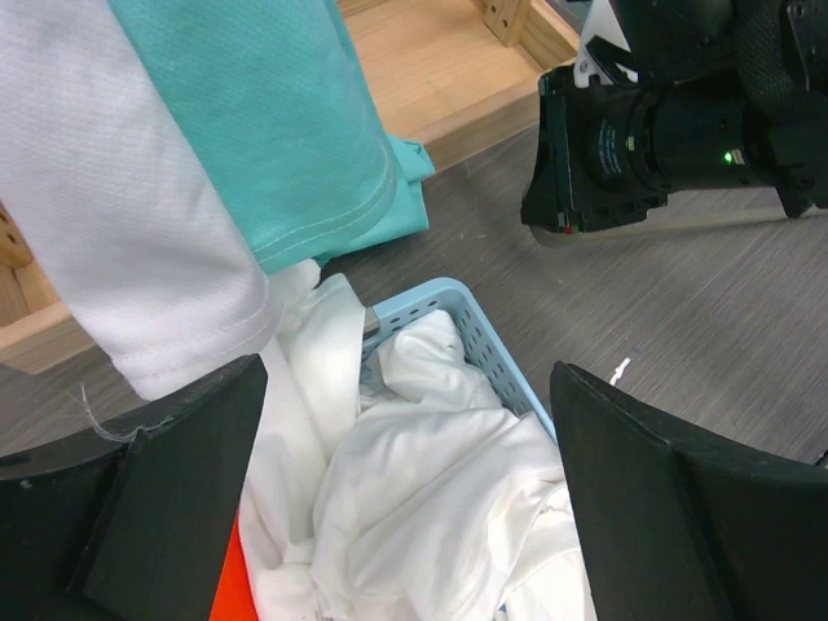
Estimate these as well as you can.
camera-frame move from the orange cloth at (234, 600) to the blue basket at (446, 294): 11.4 centimetres to the right, 15.9 centimetres up and 10.1 centimetres forward
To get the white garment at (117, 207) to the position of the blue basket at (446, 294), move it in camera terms 9.3 centimetres to the right, 1.2 centimetres down and 23.6 centimetres forward.
